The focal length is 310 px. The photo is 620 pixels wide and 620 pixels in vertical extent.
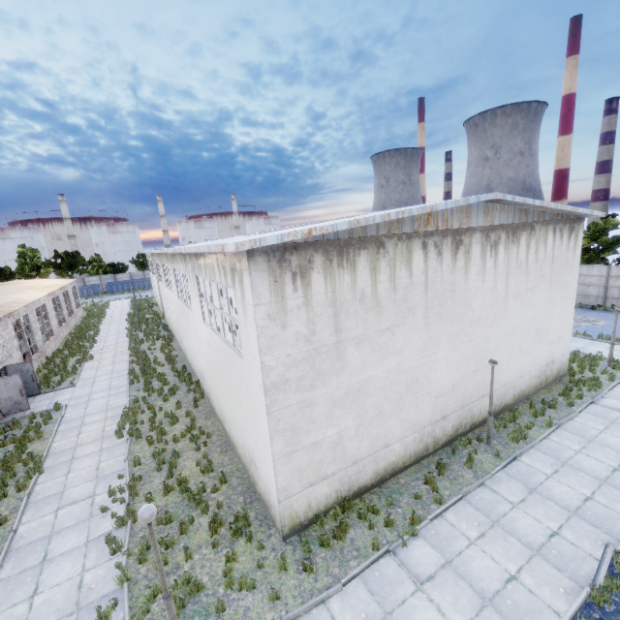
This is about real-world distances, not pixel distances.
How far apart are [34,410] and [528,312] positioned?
25.6m

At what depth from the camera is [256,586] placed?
24.6 ft

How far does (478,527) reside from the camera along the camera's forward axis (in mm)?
8516

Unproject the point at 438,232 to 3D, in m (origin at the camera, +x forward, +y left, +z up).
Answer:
(9.69, -4.01, 2.41)

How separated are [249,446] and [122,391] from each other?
12.8m

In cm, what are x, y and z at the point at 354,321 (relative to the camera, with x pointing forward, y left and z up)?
(857, -122, -31)

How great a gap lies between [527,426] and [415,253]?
8.80 meters

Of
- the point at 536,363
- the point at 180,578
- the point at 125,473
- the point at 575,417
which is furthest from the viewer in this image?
the point at 536,363

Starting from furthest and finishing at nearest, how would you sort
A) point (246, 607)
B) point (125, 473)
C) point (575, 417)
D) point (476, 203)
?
1. point (575, 417)
2. point (125, 473)
3. point (476, 203)
4. point (246, 607)

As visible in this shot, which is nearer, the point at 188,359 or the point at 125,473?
the point at 125,473

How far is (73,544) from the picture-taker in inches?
354

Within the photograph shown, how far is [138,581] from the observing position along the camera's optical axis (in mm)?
7844

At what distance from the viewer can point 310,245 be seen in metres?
7.53

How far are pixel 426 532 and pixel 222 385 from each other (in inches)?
324

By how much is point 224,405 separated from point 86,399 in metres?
11.0

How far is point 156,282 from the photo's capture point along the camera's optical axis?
38.6m

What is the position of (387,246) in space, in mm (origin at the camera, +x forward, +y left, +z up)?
(8750, -2201, 1791)

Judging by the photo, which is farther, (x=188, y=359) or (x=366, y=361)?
(x=188, y=359)

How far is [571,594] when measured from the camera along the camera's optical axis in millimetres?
6836

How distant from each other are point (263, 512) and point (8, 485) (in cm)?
1010

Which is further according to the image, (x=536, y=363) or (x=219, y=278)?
(x=536, y=363)

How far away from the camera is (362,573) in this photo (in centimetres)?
761

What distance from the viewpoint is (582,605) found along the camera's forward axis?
21.7 feet
